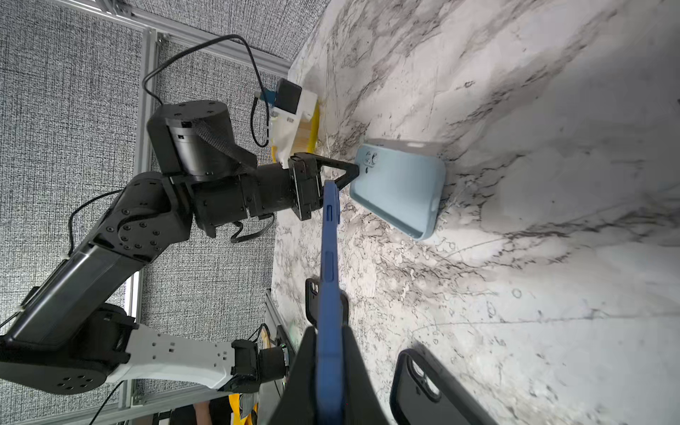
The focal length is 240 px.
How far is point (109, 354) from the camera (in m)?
0.335
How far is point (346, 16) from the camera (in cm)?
41.7
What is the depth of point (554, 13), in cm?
14.8
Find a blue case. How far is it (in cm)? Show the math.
Pixel: (397, 186)
Edges: (388, 222), (403, 152)
Apparent span = √((403 - 388)² + (222 - 152)²) = 72 px
Real span ≈ 7.5 cm
Depth = focal length × real span / apparent span = 240 × 7.5 / 72 = 25.0 cm
